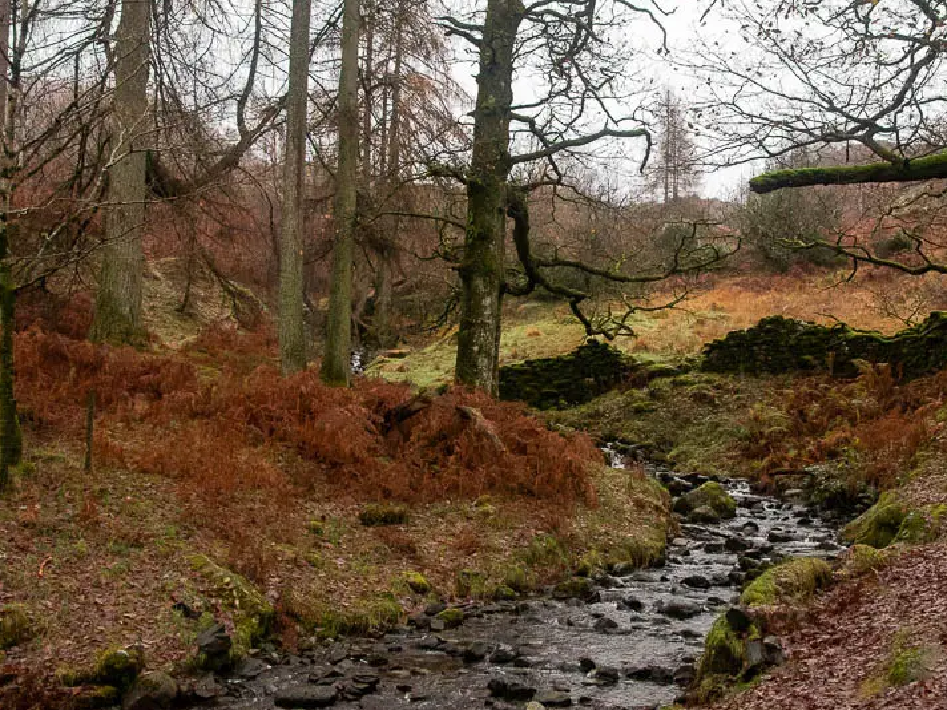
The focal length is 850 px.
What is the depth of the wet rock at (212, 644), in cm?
632.0
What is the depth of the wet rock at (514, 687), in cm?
634.0
